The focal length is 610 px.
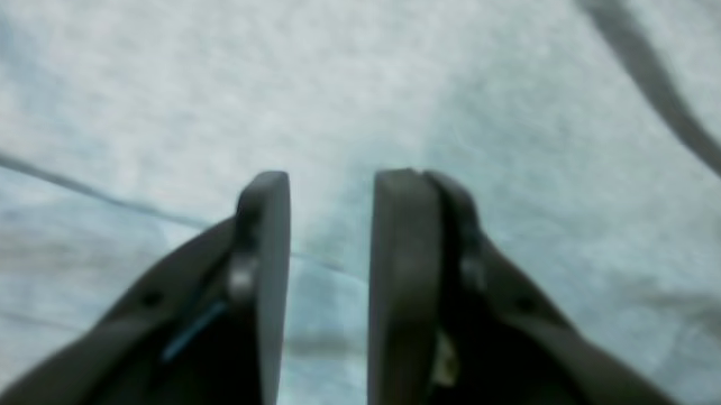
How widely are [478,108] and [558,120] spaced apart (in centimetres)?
4.7

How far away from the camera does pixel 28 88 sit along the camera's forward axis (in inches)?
7.63

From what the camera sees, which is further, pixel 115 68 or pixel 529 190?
pixel 529 190

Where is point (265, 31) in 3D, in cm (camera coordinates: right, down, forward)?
(-3.4, -6.2, 22.5)

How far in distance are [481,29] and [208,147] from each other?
0.418ft

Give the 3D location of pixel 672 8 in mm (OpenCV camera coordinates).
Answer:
(157, -98, 313)

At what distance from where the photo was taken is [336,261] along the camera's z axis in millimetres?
247

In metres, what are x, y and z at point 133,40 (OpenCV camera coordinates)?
(-0.076, -0.054, 0.206)

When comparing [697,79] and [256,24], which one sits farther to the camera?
[697,79]

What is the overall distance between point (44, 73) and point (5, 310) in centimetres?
7.8

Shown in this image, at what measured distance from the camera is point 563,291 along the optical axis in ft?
0.995

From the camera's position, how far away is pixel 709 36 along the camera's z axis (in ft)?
1.074

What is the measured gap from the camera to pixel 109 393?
0.067 meters

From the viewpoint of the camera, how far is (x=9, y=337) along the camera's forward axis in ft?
0.654

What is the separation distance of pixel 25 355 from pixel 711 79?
0.349 metres

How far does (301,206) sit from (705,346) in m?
0.271

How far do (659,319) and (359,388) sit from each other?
18.6cm

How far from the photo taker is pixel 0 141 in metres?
0.192

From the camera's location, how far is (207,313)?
0.083 metres

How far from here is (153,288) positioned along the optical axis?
3.43 inches

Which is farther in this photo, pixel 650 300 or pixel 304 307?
pixel 650 300
